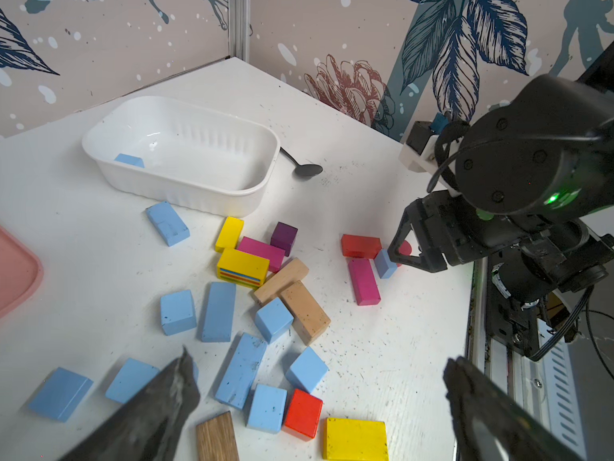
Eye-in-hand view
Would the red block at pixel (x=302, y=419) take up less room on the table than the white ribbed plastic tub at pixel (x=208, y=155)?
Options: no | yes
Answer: yes
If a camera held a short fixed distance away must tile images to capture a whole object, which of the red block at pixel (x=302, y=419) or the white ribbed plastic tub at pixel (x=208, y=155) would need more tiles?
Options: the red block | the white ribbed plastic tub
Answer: the white ribbed plastic tub
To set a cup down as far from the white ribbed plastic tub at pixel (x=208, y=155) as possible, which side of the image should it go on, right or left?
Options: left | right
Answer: right
